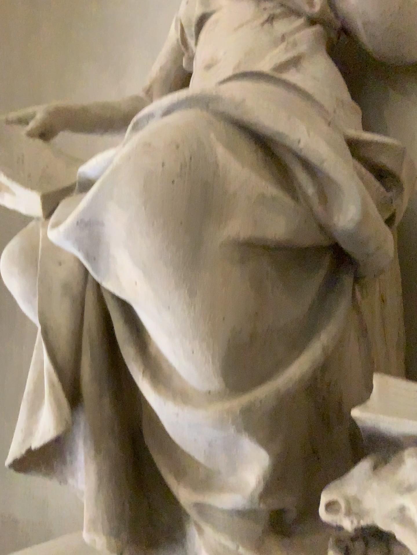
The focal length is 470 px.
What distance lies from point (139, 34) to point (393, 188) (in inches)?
93.0

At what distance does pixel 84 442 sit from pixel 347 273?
31.0 inches

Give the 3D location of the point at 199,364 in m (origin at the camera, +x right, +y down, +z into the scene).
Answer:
(-0.02, 0.18, 0.94)

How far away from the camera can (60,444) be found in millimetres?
1226

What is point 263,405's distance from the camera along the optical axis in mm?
948

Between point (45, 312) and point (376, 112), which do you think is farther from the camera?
point (376, 112)

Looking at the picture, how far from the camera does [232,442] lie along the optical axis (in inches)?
39.1

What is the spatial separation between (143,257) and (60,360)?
41cm

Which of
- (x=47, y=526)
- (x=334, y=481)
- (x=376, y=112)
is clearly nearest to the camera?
(x=334, y=481)

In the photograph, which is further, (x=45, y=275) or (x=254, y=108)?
(x=45, y=275)

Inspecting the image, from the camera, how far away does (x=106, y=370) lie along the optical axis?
46.1 inches

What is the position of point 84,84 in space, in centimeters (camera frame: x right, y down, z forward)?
(-78, -121, 293)

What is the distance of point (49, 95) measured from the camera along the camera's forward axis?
2863 mm

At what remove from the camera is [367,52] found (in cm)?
208

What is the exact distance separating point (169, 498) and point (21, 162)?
44.7 inches

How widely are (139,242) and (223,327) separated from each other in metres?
0.24

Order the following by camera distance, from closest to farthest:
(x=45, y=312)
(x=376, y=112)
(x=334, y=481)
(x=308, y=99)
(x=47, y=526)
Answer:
(x=334, y=481), (x=45, y=312), (x=308, y=99), (x=376, y=112), (x=47, y=526)

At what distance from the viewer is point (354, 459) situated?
1.07 meters

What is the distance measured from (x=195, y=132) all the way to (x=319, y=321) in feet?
1.73

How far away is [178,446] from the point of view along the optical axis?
1118 millimetres

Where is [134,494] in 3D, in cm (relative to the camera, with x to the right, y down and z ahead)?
(-18, 54, 115)

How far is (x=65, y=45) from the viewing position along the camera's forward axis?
2955 millimetres

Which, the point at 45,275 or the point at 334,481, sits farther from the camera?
the point at 45,275
